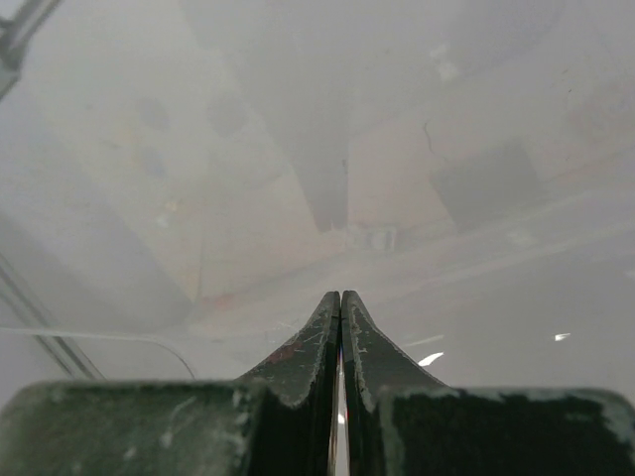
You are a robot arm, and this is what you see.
[request] Please determine whether the spot at (134, 230) is closer to the camera than the spot at (442, 230). Yes or no?
[reply] no
[request] Which one is more in the foreground, the spot at (137, 294) or the spot at (391, 281)? Reply in plain English.
[reply] In the comparison between the spot at (137, 294) and the spot at (391, 281), the closer to the camera is the spot at (391, 281).
[request] Tell me how far into the scene the spot at (161, 76) sits, measured from the camera. (in meters) Reply in plain English.
[reply] From the viewpoint of this photo, the spot at (161, 76) is 0.472 m away.
[request] What is the distance between the spot at (391, 281) and the spot at (137, 294), measured point to point? (in meters) Reply in plain English.
[reply] Taking depth into account, the spot at (391, 281) and the spot at (137, 294) are 0.385 m apart.
[request] From the camera, how far is the spot at (372, 282)? (in meters) Reply in plain English.
[reply] Along the camera's viewing axis, the spot at (372, 282) is 0.499 m out.
[request] How far is the spot at (195, 98) from where the picture was taken? (in meters) Reply in plain English.
[reply] Along the camera's viewing axis, the spot at (195, 98) is 0.472 m out.
